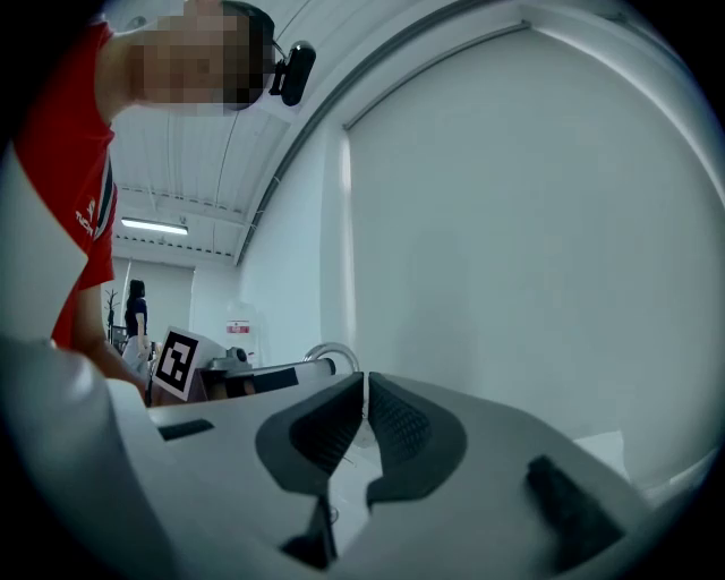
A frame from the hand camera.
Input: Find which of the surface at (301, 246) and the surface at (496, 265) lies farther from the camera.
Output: The surface at (301, 246)
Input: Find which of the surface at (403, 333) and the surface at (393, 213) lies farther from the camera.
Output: The surface at (393, 213)
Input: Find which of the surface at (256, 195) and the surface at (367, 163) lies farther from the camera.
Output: The surface at (256, 195)
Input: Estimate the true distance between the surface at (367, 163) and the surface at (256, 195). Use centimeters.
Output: Around 159.8 cm
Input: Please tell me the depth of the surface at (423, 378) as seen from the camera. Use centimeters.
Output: Around 47.6 cm
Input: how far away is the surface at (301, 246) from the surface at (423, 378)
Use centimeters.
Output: Around 77.4 cm
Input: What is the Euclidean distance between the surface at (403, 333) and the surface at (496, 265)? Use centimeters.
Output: Around 34.2 cm
